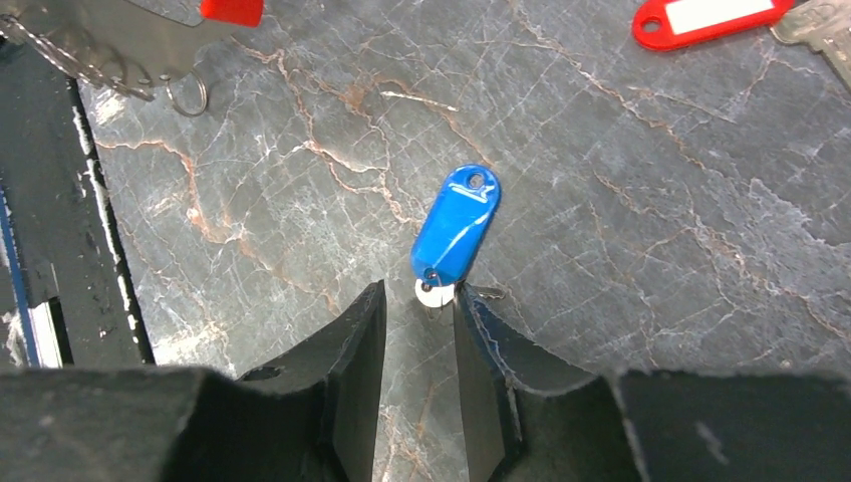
1. Which direction, right or left as seen in the image, should the red tag seen at (674, 24) be nudged to get it closer to the blue tag seen at (462, 211)?
Left
2. Which sideways nudge to the red tag seen at (674, 24) is the risky one with the blue tag seen at (462, 211) nearby, right or left from the camera's view?
Left
